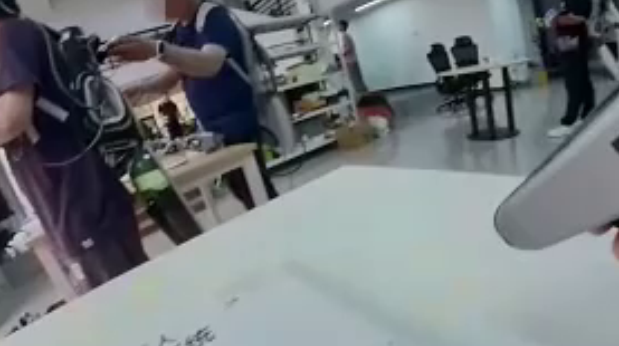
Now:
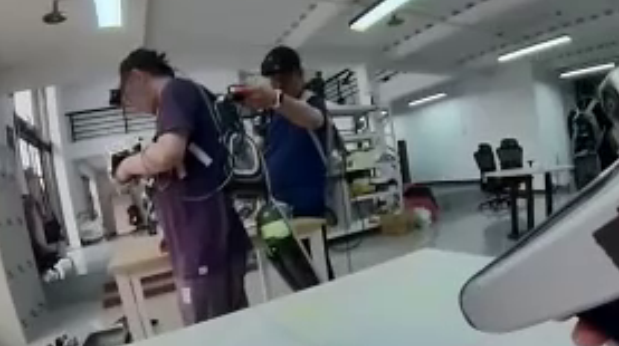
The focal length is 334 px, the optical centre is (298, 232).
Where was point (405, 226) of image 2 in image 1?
[362, 138]
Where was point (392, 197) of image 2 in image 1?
[345, 109]
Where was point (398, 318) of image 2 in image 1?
[256, 289]
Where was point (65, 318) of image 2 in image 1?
[31, 292]
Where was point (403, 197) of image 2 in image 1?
[357, 108]
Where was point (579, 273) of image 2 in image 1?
moved
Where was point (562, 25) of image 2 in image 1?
out of view
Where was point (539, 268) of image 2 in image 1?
moved
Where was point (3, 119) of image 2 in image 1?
out of view
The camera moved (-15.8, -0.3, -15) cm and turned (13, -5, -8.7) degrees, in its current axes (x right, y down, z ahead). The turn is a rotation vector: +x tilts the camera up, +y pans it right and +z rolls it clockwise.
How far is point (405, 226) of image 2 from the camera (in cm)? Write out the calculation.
In image 1: (362, 138)
Lens distortion: small
Without the rotation = (362, 138) rotated by (-13, 5, 8.7) degrees = (398, 227)
Parallax in x = 398 - 405 = -7 px, too small to triangulate
Depth ≈ 440.0 cm
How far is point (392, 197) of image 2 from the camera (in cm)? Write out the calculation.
In image 1: (345, 109)
Lens distortion: small
Without the rotation = (345, 109) rotated by (-13, 5, 8.7) degrees = (384, 198)
Parallax in x = 384 - 392 = -8 px, too small to triangulate
Depth ≈ 469.1 cm
